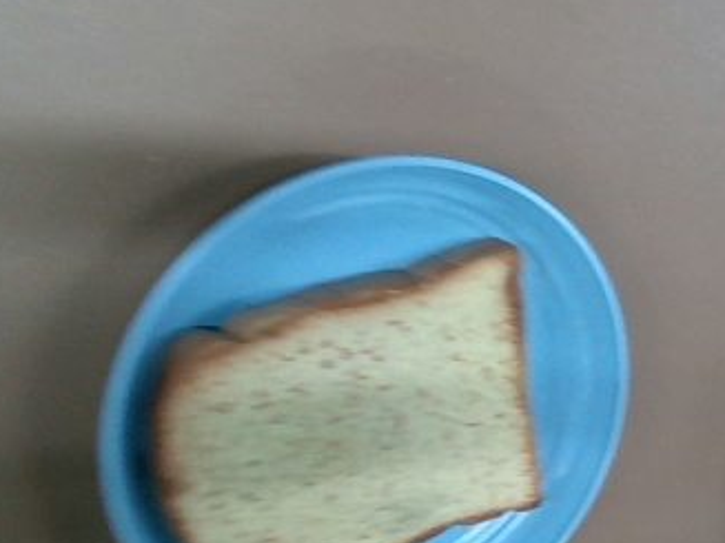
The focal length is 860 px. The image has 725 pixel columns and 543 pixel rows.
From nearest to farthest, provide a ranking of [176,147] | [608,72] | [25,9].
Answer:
[25,9], [176,147], [608,72]

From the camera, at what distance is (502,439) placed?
1.109ft

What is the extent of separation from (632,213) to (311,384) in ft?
0.519

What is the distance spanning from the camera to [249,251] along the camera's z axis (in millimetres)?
299

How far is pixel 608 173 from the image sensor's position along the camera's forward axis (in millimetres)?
351

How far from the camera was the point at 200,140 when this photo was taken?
11.75 inches

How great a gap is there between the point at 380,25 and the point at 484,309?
0.363 ft

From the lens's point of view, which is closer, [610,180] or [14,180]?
[14,180]

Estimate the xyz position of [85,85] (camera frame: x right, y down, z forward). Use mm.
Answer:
(-85, -58, 284)

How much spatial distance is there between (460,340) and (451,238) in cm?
3.9

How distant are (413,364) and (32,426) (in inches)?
5.13

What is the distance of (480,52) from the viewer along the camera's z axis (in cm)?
32.1

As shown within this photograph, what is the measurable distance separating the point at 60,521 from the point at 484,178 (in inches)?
7.54

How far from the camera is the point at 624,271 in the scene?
366 mm

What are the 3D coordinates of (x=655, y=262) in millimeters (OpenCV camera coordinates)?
(131, -4, 370)

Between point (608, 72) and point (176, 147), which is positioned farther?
point (608, 72)

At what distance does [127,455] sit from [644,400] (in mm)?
226

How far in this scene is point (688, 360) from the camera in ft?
1.279

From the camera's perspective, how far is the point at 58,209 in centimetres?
29.0

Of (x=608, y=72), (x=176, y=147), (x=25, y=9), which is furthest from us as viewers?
(x=608, y=72)

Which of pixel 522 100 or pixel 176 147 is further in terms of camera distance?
pixel 522 100

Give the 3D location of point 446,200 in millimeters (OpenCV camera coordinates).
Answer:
(32, -26, 320)

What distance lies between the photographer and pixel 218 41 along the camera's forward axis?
0.292 m
